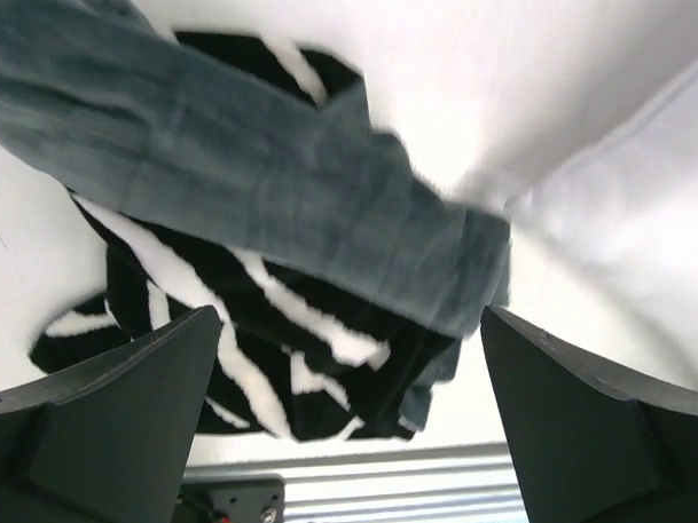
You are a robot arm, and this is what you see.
1. Checking: how far is the surface at (502, 367) from my camera right now (meters)?
0.128 m.
2. Checking: how far is the surface at (561, 0) from my camera right now (meters)?
0.351 m.
3. Checking: how far is the surface at (376, 467) from my camera right now (meters)?
0.464 m.
4. Checking: how far is the surface at (12, 85) from my camera right now (meters)?
0.237 m.
5. Checking: how far is the surface at (258, 393) from my camera right now (meters)?
0.381 m.
6. Checking: how far is the surface at (143, 315) from my camera right now (meters)?
0.330 m.
7. how far is it the surface at (376, 467) to the surface at (258, 393)
(Unit: meters)
0.170 m.
8. Checking: how far is the surface at (138, 204) from my camera right now (meters)?
0.272 m.
